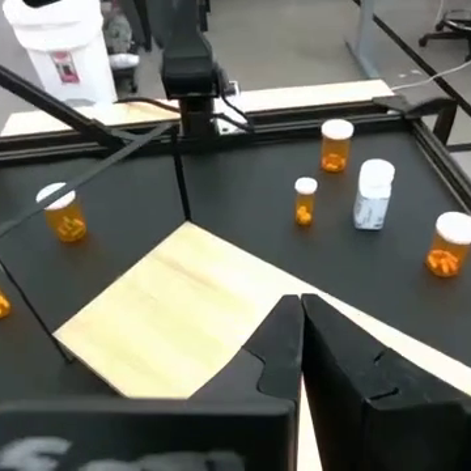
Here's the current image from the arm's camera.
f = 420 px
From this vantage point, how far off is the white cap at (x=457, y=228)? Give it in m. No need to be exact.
0.47

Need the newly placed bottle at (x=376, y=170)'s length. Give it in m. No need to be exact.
0.09

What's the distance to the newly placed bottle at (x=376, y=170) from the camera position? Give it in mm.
522

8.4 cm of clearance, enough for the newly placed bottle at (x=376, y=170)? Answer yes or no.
yes

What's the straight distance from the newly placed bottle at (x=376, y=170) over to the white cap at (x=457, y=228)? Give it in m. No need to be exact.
0.12

